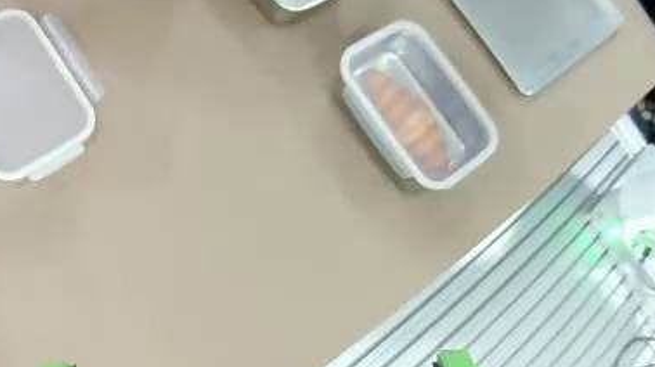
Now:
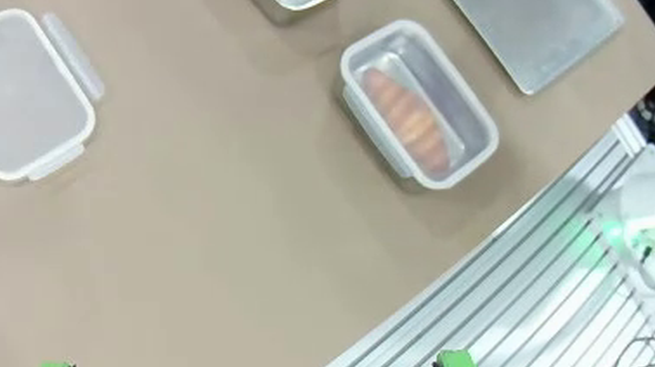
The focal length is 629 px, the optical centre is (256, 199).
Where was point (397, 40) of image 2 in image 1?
[397, 41]
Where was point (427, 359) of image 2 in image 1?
[426, 359]
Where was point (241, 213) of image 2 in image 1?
[241, 214]
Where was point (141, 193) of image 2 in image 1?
[141, 193]
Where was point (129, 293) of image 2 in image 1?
[129, 293]
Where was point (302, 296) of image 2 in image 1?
[302, 297]
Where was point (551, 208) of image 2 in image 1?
[551, 209]
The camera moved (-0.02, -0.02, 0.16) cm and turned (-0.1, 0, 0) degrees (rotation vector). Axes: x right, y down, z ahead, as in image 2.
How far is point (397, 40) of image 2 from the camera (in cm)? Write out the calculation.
Same point in image 1: (397, 41)
Lens distortion: too large to triangulate
Depth ≈ 72.9 cm
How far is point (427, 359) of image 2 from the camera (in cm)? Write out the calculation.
Same point in image 1: (426, 359)
Lens distortion: too large to triangulate
Depth ≈ 82.0 cm
